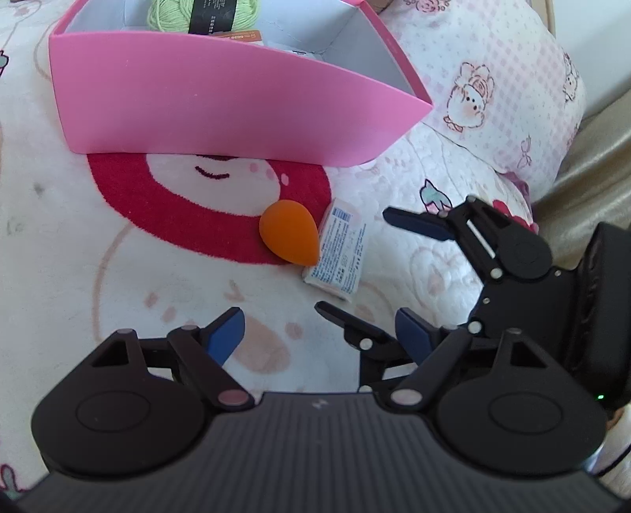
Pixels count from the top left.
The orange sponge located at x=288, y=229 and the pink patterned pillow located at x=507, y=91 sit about fifty-one centimetres from each other.
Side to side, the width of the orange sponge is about four centimetres.
